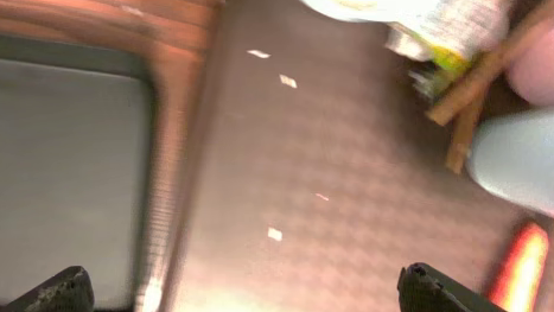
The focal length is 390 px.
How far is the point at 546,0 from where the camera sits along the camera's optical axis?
1.056ft

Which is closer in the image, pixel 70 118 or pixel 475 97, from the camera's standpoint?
pixel 70 118

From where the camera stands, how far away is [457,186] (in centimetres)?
31.4

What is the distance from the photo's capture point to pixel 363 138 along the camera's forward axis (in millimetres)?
290

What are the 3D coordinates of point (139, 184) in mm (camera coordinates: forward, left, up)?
(252, 92, -19)

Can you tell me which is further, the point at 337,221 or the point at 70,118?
the point at 337,221

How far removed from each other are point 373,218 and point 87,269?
0.675ft

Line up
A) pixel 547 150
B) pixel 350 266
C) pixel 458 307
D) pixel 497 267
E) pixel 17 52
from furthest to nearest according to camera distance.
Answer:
pixel 497 267 → pixel 350 266 → pixel 547 150 → pixel 17 52 → pixel 458 307

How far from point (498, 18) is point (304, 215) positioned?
183mm

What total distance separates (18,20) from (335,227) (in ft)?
0.835

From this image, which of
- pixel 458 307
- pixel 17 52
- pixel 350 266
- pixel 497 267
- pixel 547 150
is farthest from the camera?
pixel 497 267

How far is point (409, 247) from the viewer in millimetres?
307

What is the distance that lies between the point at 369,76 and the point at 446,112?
0.215 feet

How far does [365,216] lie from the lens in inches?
11.62

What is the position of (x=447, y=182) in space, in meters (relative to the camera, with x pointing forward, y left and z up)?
(0.311, -0.132, -0.020)

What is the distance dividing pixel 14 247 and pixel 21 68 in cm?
11.5

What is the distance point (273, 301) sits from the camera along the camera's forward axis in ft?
0.925

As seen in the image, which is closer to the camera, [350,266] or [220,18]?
[220,18]

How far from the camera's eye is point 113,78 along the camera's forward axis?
24.3 centimetres

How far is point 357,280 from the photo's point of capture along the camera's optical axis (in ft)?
0.976

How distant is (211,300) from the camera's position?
0.270m

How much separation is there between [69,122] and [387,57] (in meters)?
0.227

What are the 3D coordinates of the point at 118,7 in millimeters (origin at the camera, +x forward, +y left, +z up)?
(241, 103, 97)
